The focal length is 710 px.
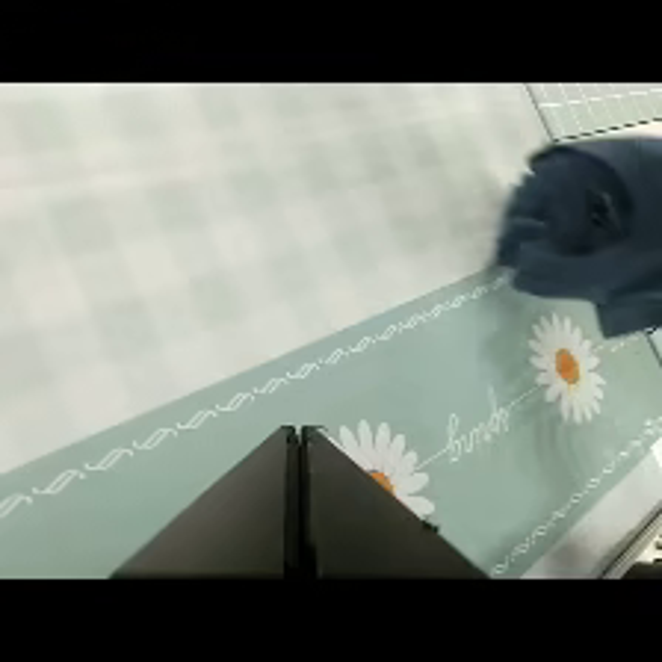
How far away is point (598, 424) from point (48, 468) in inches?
21.91

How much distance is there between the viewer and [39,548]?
416mm

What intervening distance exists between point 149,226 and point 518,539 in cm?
41.4

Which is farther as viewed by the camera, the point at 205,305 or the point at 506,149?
the point at 506,149

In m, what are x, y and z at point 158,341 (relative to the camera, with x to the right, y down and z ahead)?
(-0.105, -0.001, 0.497)

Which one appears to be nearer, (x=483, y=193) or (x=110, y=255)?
(x=110, y=255)

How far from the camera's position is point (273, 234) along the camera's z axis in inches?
22.88

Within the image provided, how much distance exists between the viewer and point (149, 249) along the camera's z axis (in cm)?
51.4

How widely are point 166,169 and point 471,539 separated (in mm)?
391

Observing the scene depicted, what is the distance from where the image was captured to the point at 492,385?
671 mm

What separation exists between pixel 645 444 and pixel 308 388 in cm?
43.9

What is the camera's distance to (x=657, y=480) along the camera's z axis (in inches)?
30.35

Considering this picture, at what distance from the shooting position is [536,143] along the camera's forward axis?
2.764ft

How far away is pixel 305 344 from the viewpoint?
56.6 cm

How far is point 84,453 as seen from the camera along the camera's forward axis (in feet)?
1.463

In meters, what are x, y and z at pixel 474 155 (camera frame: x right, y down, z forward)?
(0.179, -0.203, 0.767)

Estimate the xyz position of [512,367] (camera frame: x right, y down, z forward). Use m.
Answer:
(0.200, 0.025, 0.695)

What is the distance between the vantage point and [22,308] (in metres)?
0.452

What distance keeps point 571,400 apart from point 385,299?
9.72 inches

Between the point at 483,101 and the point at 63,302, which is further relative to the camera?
the point at 483,101

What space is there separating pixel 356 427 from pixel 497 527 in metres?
0.167
